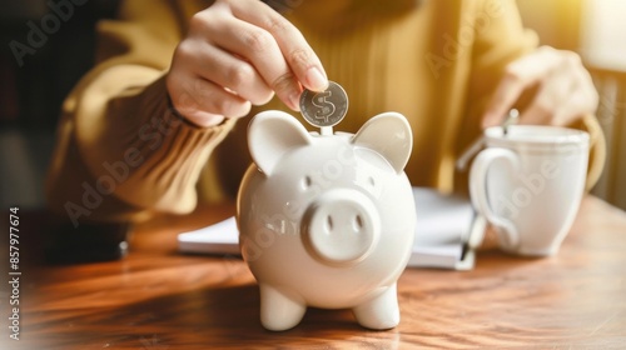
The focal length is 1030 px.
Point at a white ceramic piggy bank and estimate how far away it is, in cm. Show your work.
Pixel: (327, 218)
Endpoints: (324, 135), (329, 308)
Apparent size = sqrt((329 - 324)**2 + (308 - 135)**2) = 173 px
Real size ~ 9.6 cm
Distance = focal length * real size / apparent size = 1030 * 9.6 / 173 = 57.2 cm
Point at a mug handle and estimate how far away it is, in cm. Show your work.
Pixel: (482, 190)
Endpoints: (485, 150), (506, 246)
Apparent size = sqrt((506 - 485)**2 + (246 - 150)**2) = 98 px
Real size ~ 6.9 cm
Distance = focal length * real size / apparent size = 1030 * 6.9 / 98 = 72.5 cm
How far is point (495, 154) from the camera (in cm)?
71.9
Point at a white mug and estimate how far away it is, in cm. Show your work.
Pixel: (530, 185)
Endpoints: (518, 253), (541, 126)
Apparent size = sqrt((541 - 518)**2 + (253 - 126)**2) = 129 px
Real size ~ 9.0 cm
Distance = focal length * real size / apparent size = 1030 * 9.0 / 129 = 71.9 cm
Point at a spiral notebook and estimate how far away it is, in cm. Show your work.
Pixel: (431, 243)
Endpoints: (178, 240), (483, 230)
Apparent size = sqrt((483 - 178)**2 + (240 - 230)**2) = 305 px
Real size ~ 22.0 cm
Distance = focal length * real size / apparent size = 1030 * 22.0 / 305 = 74.3 cm
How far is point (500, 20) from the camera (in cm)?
107.1
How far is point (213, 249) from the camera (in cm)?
72.9
